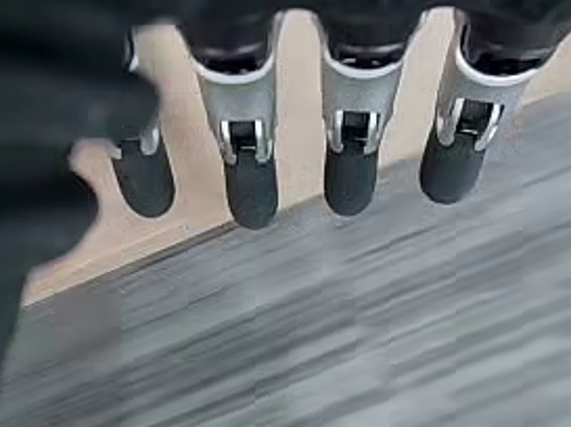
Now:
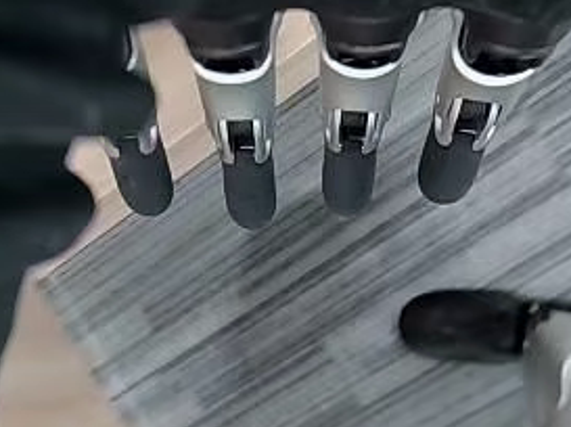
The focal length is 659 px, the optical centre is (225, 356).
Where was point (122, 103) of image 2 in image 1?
on the gripper
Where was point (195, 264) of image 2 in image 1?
[36, 398]
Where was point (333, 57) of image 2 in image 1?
on the gripper
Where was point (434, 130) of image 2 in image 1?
on the gripper
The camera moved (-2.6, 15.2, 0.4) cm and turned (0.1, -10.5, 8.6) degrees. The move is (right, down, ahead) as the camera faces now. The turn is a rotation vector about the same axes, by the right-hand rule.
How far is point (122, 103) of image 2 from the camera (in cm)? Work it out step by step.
Match in image 1: it moves with the camera, so can't triangulate
Depth ≈ 6.2 cm
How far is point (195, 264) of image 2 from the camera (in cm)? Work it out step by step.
Match in image 1: (36, 398)
Lens distortion: small
With the camera's turn undone = (36, 398) rotated by (-0.1, 10.5, -8.6) degrees = (169, 416)
Shift in y = 416 - 264 = 152 px
Pixels from centre = 416 - 356 = 60 px
Depth = (focal length × move down - pixels from centre × move ahead) / shift = (659 × 15.2 - 60 × 0.4) / 152 = (10016.8 - 24) / 152 = 9992.8 / 152 = 65.7 cm
